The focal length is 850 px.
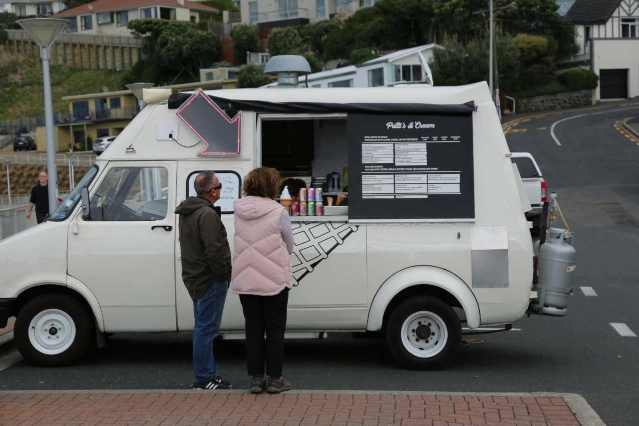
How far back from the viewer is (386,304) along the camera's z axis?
25.7 ft

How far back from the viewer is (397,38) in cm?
7394

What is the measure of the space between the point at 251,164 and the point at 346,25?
7009cm

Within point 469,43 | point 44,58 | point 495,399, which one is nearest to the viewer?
point 495,399

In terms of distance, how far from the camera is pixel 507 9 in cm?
6322

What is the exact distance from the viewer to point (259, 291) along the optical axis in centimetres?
654

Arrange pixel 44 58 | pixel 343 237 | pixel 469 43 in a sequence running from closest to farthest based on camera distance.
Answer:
pixel 343 237 → pixel 44 58 → pixel 469 43

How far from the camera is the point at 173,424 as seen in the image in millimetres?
5812

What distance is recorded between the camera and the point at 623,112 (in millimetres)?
55469

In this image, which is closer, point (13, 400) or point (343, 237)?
point (13, 400)

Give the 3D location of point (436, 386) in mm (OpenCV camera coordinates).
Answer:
(1018, 1510, 7355)

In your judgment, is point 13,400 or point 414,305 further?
point 414,305

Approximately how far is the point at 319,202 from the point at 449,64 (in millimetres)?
48293

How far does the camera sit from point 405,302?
7.88 m

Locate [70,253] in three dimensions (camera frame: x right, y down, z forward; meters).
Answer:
(-2.32, 0.38, 7.89)

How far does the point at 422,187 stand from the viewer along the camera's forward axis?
788cm

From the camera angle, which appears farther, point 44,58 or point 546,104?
point 546,104

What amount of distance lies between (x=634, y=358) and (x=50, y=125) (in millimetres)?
9286

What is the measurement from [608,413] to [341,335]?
394cm

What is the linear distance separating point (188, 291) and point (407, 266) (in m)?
2.11

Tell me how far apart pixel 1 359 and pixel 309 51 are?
2848 inches

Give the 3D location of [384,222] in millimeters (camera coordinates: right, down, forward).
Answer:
(600, 93, 7848)

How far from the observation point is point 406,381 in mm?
7539
